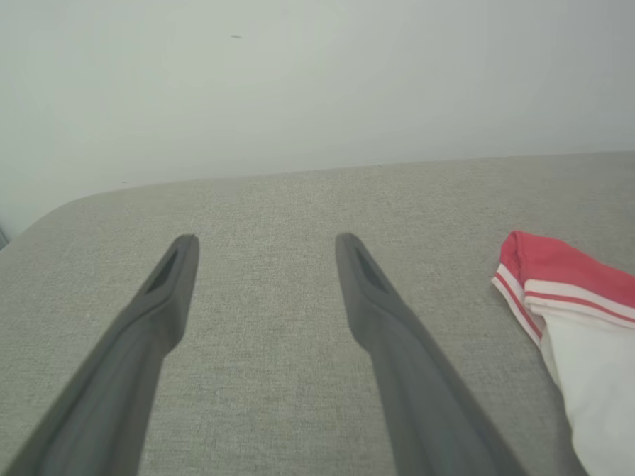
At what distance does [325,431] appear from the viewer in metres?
0.186

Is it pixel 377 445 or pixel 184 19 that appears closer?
pixel 377 445

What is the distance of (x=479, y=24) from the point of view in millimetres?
508

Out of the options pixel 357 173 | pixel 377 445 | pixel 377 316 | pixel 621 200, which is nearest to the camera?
pixel 377 316

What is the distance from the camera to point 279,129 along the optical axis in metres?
0.592

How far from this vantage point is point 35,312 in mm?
263

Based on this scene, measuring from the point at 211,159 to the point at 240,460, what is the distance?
0.539 m

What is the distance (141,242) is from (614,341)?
365 millimetres

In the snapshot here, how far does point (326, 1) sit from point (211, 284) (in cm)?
44.9

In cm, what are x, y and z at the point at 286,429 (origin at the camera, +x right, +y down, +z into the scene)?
(-1.7, 10.2, 18.7)

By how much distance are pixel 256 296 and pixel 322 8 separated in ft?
1.475

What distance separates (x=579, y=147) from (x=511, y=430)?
2.020 ft

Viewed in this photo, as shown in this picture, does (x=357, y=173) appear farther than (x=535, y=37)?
No

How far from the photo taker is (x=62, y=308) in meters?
0.264

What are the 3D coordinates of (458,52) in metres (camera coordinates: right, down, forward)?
(0.215, -0.283, 0.530)

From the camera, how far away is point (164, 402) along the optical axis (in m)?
0.198

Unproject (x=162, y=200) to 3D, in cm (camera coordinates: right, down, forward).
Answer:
(-19.4, -4.7, 41.5)

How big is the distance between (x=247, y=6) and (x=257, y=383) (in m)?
0.518

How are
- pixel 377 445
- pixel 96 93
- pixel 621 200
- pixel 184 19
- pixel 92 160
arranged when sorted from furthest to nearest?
pixel 92 160, pixel 96 93, pixel 184 19, pixel 621 200, pixel 377 445

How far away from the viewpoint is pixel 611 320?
0.682ft

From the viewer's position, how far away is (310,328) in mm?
236

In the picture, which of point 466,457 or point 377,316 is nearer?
point 466,457

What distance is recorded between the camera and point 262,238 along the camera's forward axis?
0.322 meters
